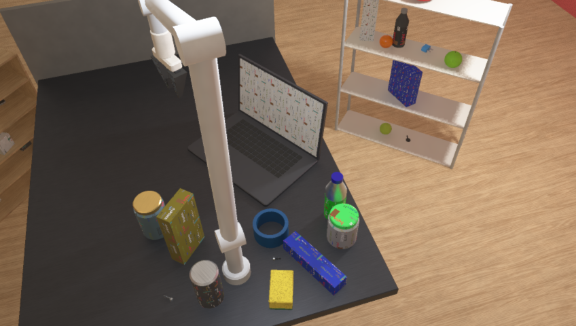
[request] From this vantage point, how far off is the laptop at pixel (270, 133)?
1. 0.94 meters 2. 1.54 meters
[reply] 2. 1.54 meters
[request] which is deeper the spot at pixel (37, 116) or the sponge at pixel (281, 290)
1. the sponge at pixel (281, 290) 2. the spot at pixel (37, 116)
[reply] 2. the spot at pixel (37, 116)
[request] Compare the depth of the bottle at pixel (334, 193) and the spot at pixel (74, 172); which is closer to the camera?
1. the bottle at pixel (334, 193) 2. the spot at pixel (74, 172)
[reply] 1. the bottle at pixel (334, 193)
